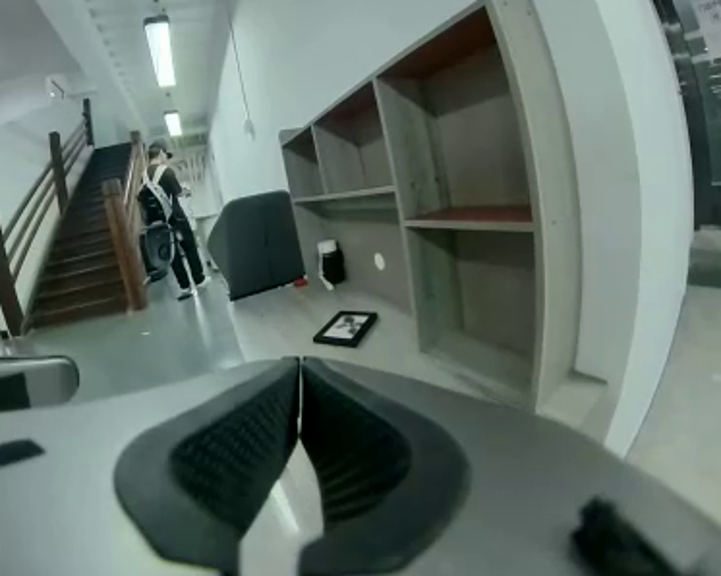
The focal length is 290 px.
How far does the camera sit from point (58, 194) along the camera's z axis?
8.674 ft

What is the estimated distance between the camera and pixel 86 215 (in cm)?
266.7

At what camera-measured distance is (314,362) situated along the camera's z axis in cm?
11.1

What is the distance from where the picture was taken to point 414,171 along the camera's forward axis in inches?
20.71

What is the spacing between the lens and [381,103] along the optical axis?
460 millimetres

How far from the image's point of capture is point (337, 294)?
1.003m

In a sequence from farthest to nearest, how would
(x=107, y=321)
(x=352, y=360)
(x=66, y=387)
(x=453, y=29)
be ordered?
1. (x=107, y=321)
2. (x=352, y=360)
3. (x=453, y=29)
4. (x=66, y=387)

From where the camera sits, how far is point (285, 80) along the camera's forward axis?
3.412 feet

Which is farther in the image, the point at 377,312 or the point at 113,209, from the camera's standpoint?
the point at 113,209

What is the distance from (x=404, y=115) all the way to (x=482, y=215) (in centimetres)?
23.8

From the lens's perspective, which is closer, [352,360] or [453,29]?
[453,29]

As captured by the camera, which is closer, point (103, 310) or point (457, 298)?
point (457, 298)

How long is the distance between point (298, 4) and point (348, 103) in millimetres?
641

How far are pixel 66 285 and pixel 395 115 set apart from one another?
374.0 cm

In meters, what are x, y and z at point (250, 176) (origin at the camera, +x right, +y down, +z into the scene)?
(-0.888, -0.891, 2.140)

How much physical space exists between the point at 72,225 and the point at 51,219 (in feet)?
1.695

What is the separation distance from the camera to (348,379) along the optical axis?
4.00 inches

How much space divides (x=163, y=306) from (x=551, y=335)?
2.948 metres

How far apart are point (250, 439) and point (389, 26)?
764 mm

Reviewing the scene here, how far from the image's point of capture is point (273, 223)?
1.134m

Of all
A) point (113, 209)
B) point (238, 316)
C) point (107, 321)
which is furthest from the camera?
point (107, 321)

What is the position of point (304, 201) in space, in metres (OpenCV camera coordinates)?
(-0.190, -0.295, 0.968)

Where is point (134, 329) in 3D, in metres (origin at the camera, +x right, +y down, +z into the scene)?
(-1.816, 0.433, 2.006)
